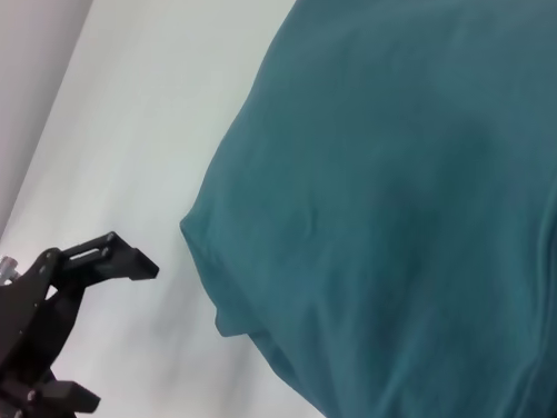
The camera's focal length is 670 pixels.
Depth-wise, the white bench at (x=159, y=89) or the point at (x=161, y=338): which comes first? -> the point at (x=161, y=338)
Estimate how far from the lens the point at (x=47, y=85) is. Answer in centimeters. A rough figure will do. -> 80 centimeters
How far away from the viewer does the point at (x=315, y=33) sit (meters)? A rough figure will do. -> 0.35 meters
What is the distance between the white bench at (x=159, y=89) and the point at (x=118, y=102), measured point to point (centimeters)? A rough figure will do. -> 8 centimeters
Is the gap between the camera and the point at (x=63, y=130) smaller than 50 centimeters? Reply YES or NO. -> NO
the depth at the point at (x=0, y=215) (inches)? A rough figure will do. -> 31 inches
